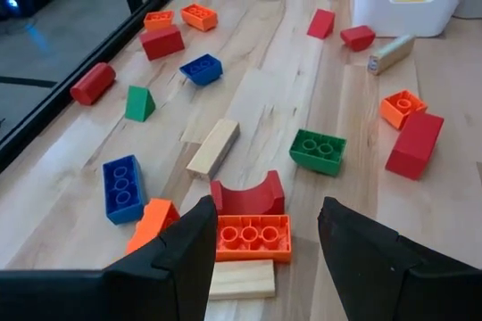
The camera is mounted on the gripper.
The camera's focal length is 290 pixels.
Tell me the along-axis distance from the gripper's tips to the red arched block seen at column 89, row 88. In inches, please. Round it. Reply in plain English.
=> Still 12 in.
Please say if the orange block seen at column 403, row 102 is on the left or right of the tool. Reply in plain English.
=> Hmm, right.
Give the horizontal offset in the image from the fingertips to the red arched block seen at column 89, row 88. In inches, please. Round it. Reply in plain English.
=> Something like 8 in to the left.
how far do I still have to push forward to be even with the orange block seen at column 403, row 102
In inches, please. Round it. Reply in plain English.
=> 8 in.
